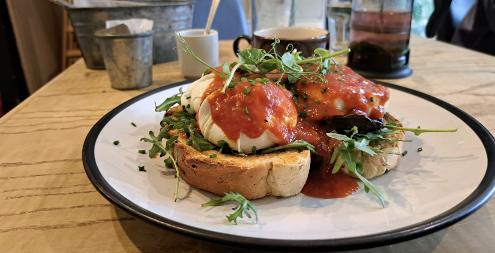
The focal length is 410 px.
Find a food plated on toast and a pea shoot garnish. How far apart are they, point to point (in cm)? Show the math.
Food plated on toast: pixel (279, 130), depth: about 28.6 cm
Pea shoot garnish: pixel (274, 63), depth: about 32.9 cm
Offset across the image: about 5.2 cm
Depth offset = 32.9 - 28.6 = 4.3 cm
Total distance = sqrt(offset across the image^2 + depth offset^2) = sqrt(5.2^2 + 4.3^2) = 6.7 cm
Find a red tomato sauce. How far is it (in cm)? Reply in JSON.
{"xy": [297, 114], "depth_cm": 30.7}
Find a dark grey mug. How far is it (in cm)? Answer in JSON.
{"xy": [287, 38], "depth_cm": 51.2}
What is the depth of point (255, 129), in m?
0.278
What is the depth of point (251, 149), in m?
0.287
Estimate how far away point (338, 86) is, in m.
0.314
